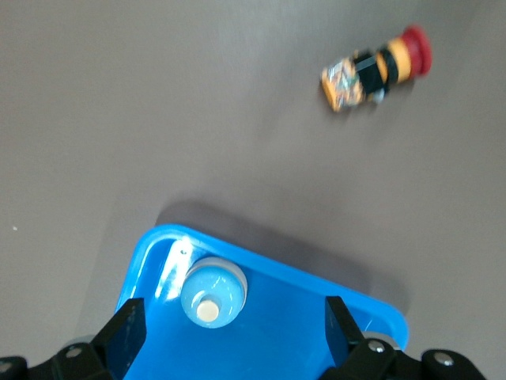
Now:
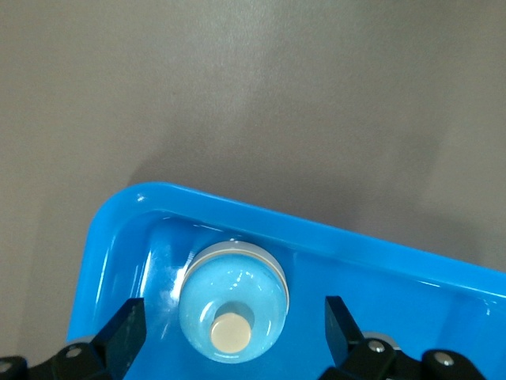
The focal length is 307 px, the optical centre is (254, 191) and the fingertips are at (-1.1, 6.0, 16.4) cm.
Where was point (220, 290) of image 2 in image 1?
[205, 287]
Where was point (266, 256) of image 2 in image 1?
[236, 270]
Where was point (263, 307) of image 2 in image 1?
[228, 299]
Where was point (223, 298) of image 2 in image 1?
[206, 291]
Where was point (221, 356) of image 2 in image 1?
[201, 322]
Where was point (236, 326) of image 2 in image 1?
[211, 308]
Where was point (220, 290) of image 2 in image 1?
[205, 286]
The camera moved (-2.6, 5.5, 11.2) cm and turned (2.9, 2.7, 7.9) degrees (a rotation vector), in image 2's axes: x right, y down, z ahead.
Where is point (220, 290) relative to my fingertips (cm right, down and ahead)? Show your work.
Same point in image 1: (205, 287)
Lens distortion: small
With the camera's turn undone = (205, 287) rotated by (-2.9, -2.7, -7.9) degrees = (204, 312)
Shift in y = 312 - 290 = 22 px
Pixels from centre = 312 - 191 = 121 px
Depth = (focal length * move down - pixels from centre * move ahead) / shift = (307 * 5.5 - 121 * 11.2) / 22 = (1688.5 - 1355.2) / 22 = 333.3 / 22 = 15.2 cm
Right of the camera = (x - centre x) * depth / focal length = (220 - 254) * 15.2 / 307 = -1.7 cm
Down from the camera = (y - centre y) * depth / focal length = (290 - 191) * 15.2 / 307 = 4.9 cm
Offset = (right, down, depth) - fingertips = (-1.7, 4.9, 15.2) - (-1.1, 6.0, 16.4) = (-0.6, -1.1, -1.2) cm
Between the fingers? maybe
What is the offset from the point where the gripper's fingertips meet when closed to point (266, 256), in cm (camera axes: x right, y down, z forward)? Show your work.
Same point in image 1: (236, 270)
Lens distortion: small
With the camera's turn undone = (236, 270) rotated by (-2.9, -2.7, -7.9) degrees = (233, 290)
Shift in y = 290 - 256 = 34 px
Pixels from centre = 290 - 191 = 99 px
Depth = (focal length * move down - pixels from centre * move ahead) / shift = (307 * 5.5 - 99 * 11.2) / 34 = (1688.5 - 1108.8) / 34 = 579.7 / 34 = 17.1 cm
Right of the camera = (x - centre x) * depth / focal length = (266 - 254) * 17.1 / 307 = 0.7 cm
Down from the camera = (y - centre y) * depth / focal length = (256 - 191) * 17.1 / 307 = 3.6 cm
Offset = (right, down, depth) - fingertips = (0.7, 3.6, 17.1) - (-1.1, 6.0, 16.4) = (1.8, -2.4, 0.7) cm
Between the fingers? no
